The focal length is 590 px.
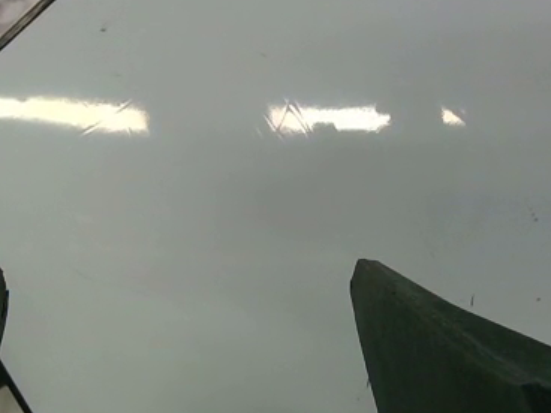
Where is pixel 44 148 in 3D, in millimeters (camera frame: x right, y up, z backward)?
(-130, 32, -317)

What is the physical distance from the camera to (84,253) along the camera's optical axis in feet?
1.060

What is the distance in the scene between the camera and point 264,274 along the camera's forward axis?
0.998 ft

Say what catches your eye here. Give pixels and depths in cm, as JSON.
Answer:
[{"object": "whiteboard", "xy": [288, 210], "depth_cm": 29.6}]

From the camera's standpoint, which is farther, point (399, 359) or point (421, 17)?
point (421, 17)

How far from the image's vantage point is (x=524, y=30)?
10.33 inches

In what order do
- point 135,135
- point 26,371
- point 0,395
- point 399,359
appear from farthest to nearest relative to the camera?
1. point 0,395
2. point 26,371
3. point 135,135
4. point 399,359

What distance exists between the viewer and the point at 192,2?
0.287 m

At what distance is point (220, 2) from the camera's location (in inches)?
11.20

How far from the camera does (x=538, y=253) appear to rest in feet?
0.909

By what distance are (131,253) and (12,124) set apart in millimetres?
101

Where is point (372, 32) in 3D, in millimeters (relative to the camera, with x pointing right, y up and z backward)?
(43, 80, -274)

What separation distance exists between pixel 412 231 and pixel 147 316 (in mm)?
148

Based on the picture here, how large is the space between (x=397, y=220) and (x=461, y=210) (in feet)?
0.094

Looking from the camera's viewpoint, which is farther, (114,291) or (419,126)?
(114,291)

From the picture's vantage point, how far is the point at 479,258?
0.282 metres

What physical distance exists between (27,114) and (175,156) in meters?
0.092

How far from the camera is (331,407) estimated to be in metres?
0.309
